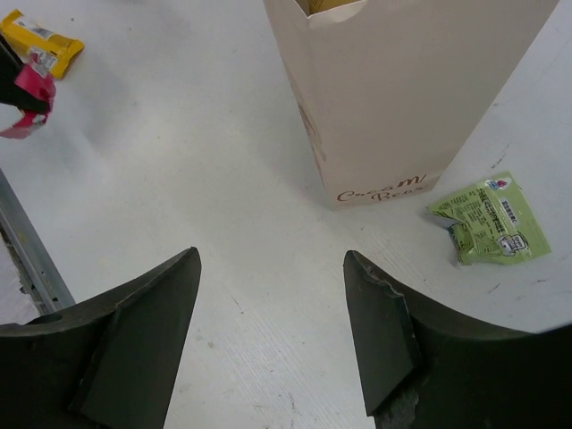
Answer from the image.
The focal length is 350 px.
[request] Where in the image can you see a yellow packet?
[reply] 36,40
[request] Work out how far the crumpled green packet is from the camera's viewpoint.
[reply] 35.5 cm, roughly.
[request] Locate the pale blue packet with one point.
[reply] This image doesn't seem to have a pale blue packet in it.
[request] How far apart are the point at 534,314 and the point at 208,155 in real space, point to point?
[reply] About 38.9 cm apart.
